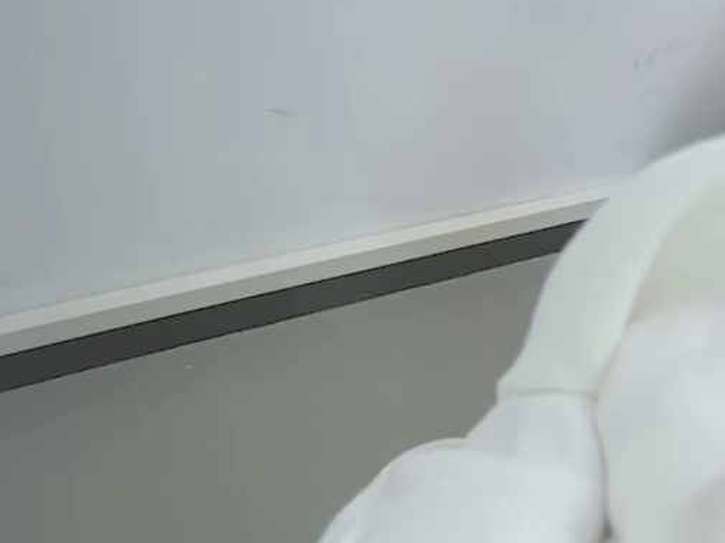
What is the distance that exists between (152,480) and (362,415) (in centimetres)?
15.3

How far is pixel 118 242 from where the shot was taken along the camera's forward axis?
1.815 feet

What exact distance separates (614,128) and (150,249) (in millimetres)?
383

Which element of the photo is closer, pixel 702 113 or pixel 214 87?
pixel 214 87

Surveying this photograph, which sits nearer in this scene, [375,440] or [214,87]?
[214,87]

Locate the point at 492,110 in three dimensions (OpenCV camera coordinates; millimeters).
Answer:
(99, -126, 555)

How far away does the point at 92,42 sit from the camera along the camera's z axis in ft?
1.47

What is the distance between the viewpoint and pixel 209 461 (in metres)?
0.57

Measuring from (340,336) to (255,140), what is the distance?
0.626 feet

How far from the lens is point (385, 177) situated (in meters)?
0.58

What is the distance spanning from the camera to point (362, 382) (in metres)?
0.60

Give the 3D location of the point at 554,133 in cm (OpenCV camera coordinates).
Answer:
(15.8, -11.9, 59.0)

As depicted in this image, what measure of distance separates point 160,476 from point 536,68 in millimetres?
410

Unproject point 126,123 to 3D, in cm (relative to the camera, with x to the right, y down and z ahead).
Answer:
(-13.6, -8.8, 49.0)

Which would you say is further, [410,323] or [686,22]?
[410,323]

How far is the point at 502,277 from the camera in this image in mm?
676

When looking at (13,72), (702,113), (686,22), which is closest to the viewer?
(13,72)

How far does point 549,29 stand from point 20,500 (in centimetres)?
49.8

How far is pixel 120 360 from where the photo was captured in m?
0.62

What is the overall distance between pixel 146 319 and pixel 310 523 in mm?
197

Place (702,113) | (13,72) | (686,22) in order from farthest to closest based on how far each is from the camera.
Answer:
(702,113)
(686,22)
(13,72)

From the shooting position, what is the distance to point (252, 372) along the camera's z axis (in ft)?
2.03

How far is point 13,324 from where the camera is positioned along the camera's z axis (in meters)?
0.57
